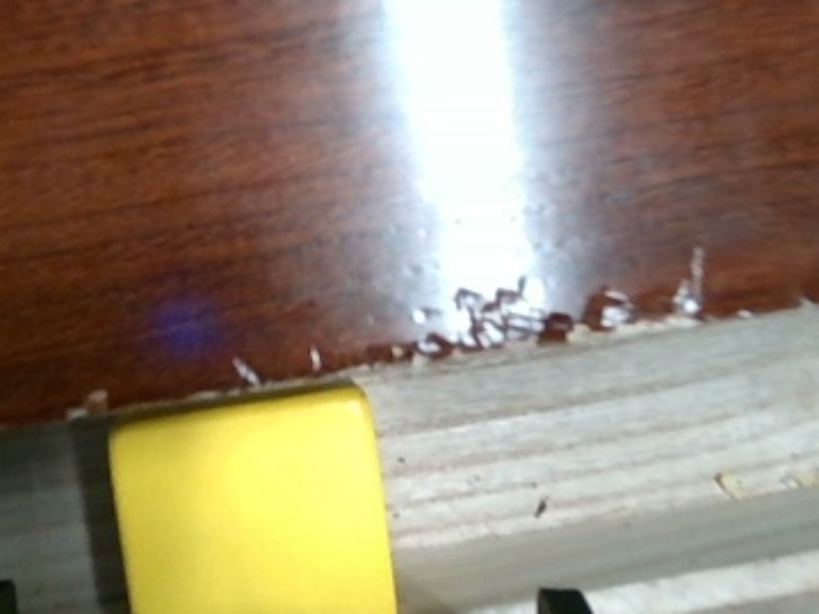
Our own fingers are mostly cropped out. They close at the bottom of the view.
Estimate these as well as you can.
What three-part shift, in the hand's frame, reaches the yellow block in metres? 0.007 m left / 0.020 m up / 0.003 m forward.
